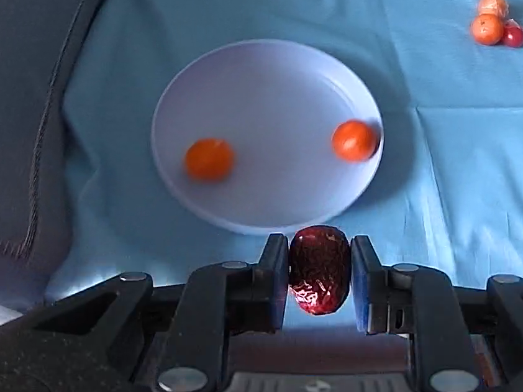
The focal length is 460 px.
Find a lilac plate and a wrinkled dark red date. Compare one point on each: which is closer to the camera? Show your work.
Lilac plate: pixel (273, 74), depth ≈ 43.4 cm
Wrinkled dark red date: pixel (320, 269), depth ≈ 13.3 cm
Compare the depths: 13.3 < 43.4
Closer: wrinkled dark red date
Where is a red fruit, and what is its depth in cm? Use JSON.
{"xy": [513, 36], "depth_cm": 49.3}
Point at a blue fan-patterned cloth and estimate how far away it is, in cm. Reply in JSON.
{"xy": [459, 123], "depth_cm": 43.7}
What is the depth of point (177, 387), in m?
0.06
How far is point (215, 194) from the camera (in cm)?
35.9
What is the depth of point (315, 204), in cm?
36.5
